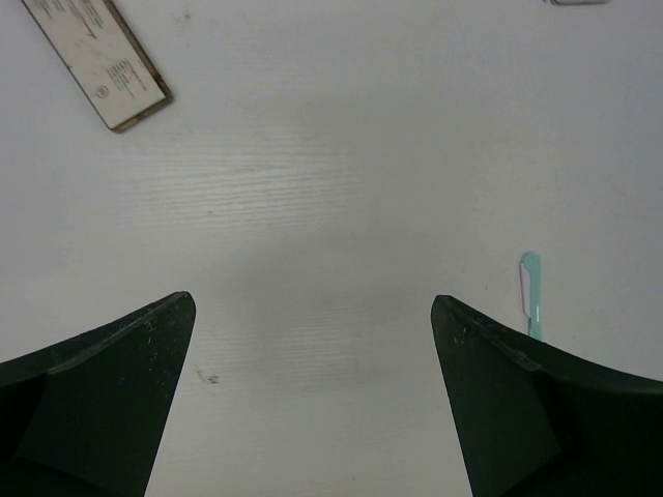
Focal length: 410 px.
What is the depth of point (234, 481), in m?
0.32
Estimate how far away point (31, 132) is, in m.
0.29
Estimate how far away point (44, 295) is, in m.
0.30
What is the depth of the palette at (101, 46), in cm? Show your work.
Actual size ≈ 5.0 cm
Edges: (68, 69), (128, 28)
Apparent size = √((128 − 68)² + (69 − 28)²) = 73 px
Distance from the camera = focal length × actual size / apparent size = 410 × 5.0 / 73 = 28.1 cm
